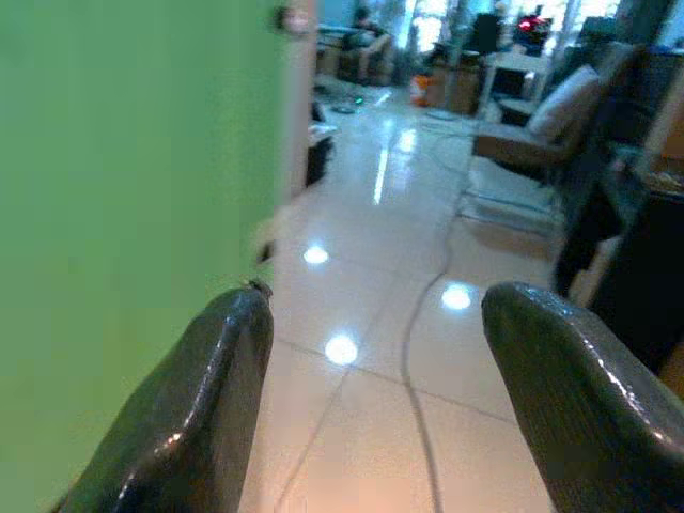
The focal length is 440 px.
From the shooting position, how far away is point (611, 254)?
998 mm

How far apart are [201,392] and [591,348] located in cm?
6.0

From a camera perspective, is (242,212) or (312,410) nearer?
(242,212)

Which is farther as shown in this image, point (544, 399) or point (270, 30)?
point (270, 30)

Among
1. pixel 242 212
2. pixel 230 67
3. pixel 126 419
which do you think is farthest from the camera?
pixel 242 212

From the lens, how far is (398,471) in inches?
33.90

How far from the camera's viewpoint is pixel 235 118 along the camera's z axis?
0.29 meters

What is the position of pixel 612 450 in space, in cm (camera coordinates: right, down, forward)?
(3.7, 2.7, 6.1)

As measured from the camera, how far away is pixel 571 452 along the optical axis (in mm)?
69

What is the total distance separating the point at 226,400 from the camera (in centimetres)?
6.7

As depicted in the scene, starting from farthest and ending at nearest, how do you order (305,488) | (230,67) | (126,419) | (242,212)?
(305,488)
(242,212)
(230,67)
(126,419)

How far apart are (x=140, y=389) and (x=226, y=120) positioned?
24.0cm

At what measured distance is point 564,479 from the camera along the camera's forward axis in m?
0.07

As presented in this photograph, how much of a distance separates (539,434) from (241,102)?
0.878ft

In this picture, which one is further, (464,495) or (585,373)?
(464,495)

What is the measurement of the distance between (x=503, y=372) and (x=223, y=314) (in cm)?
5.9

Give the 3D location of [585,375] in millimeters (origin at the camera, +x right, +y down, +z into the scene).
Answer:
(37, 18, 66)

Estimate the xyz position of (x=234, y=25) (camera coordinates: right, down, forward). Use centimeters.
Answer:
(-6.6, -13.8, 25.8)

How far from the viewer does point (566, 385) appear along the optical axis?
70mm

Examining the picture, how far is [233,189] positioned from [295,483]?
2.277ft

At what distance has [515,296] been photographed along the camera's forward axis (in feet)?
0.31

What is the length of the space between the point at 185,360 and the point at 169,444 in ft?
0.05

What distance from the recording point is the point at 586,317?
0.08 metres
